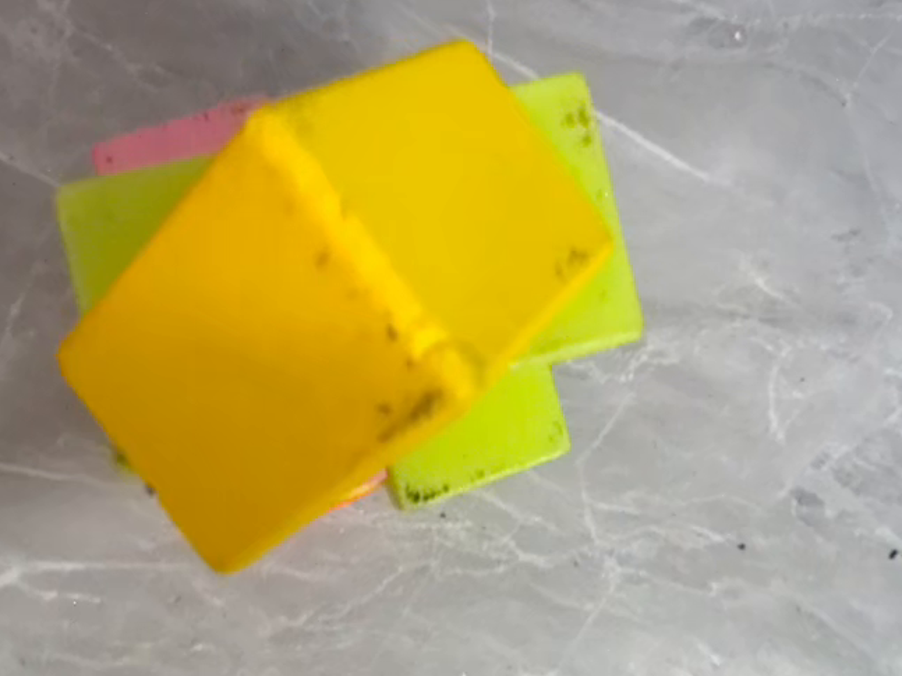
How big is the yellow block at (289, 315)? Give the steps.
Actual span ≈ 5.3 cm
Endpoints: (115, 445), (537, 131)
Span in the image = √((537 − 115)² + (445 − 131)²) = 526 px
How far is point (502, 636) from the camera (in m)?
0.195
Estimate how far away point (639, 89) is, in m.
0.205
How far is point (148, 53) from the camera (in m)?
0.190
